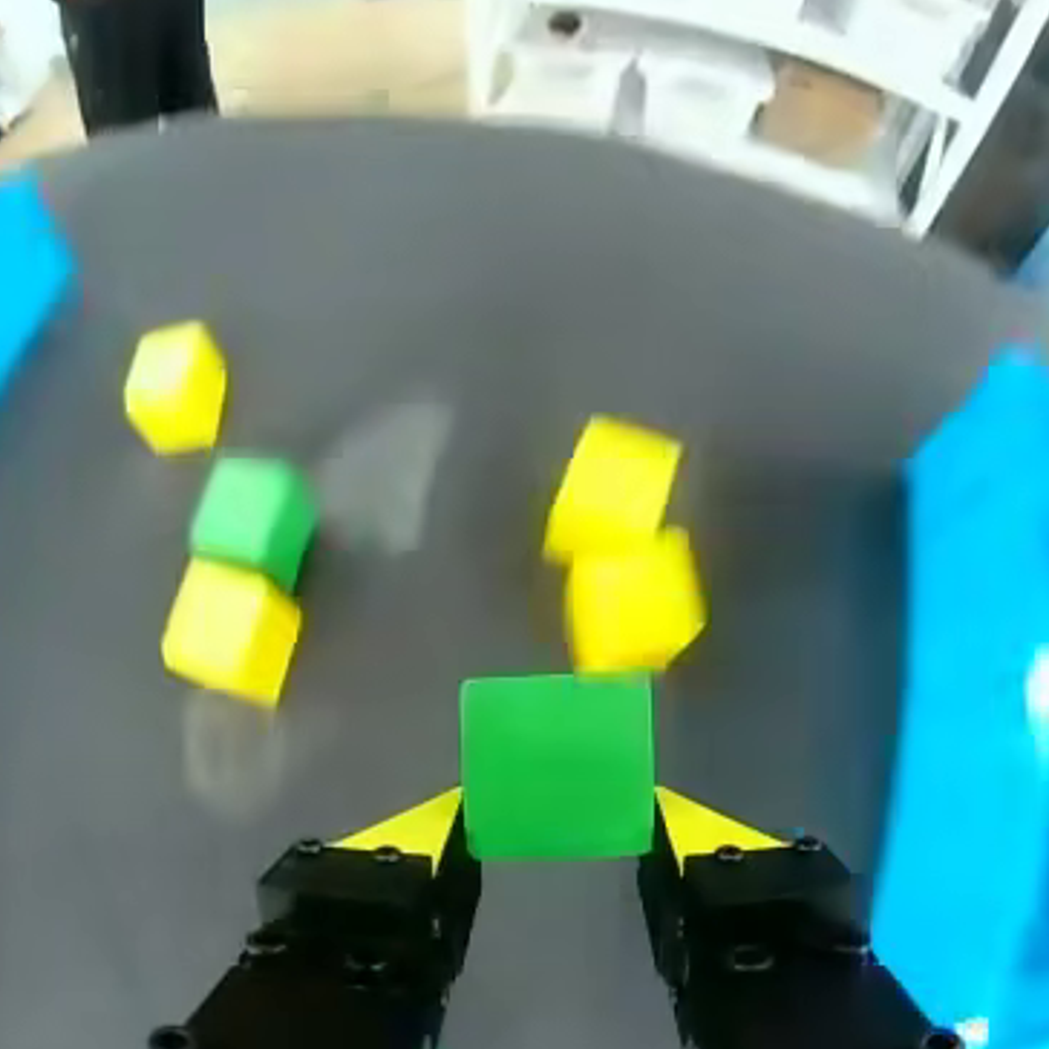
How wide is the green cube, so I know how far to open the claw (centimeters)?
3.5
